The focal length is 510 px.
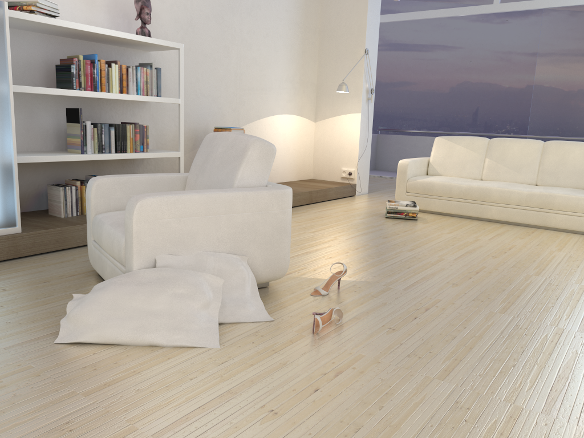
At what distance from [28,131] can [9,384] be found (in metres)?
2.66

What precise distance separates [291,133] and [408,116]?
722 cm

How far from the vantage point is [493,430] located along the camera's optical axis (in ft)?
5.22

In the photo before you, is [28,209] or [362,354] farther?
[28,209]

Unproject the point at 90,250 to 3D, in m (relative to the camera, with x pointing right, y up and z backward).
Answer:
(-1.19, -0.18, -2.98)

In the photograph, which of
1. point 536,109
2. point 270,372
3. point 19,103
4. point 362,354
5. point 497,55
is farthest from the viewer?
point 497,55

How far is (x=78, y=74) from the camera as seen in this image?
3715 millimetres

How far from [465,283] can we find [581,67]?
5828 mm

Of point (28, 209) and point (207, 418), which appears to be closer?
point (207, 418)

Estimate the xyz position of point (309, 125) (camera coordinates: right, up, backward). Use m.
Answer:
(0.24, 1.27, -6.90)

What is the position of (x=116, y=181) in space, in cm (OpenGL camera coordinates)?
(-103, 22, -295)

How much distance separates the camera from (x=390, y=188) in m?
7.78

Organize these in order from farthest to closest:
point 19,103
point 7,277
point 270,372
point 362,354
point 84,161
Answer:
point 84,161 → point 19,103 → point 7,277 → point 362,354 → point 270,372

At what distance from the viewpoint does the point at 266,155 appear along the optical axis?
9.01 ft

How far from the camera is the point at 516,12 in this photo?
499 inches

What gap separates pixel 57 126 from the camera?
404cm

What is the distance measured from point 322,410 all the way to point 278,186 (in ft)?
4.51

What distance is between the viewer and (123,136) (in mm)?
4086

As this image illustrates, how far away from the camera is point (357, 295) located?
2804 millimetres

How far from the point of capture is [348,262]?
347cm

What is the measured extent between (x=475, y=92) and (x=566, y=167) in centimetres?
839

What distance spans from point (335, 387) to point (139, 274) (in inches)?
40.0

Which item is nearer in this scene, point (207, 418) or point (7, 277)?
point (207, 418)
